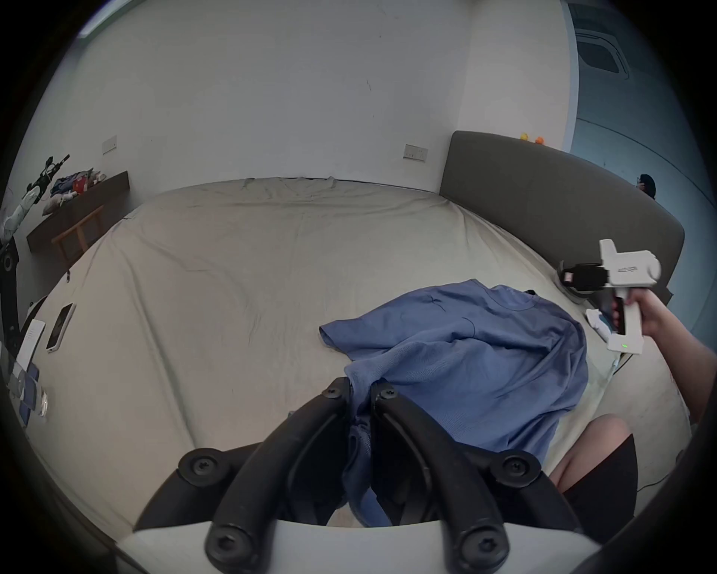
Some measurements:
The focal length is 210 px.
<question>Find the distance between pixel (226, 202) and the camera. (Unit: centimetres)</question>
<answer>70.0 centimetres.</answer>
<question>Relative to pixel (191, 381), how far back does pixel (478, 193) sit (centimetres)?</question>
<answer>83.2 centimetres.</answer>
<question>Pixel (338, 247) and pixel (191, 166): which one is nearer to the camera?</question>
<answer>Pixel (338, 247).</answer>
<question>In this image, is pixel (491, 281) over 100 centimetres away from the camera? Answer yes or no.</question>
<answer>No.</answer>
<question>what is distance of pixel (236, 296) to the camera
(Unit: centimetres)</question>
<answer>32.3 centimetres.</answer>
<question>I need the actual distance from pixel (191, 381) to pixel (338, 247), not the on-screen one. (Unit: centimetres)</question>
<answer>40.4 centimetres.</answer>
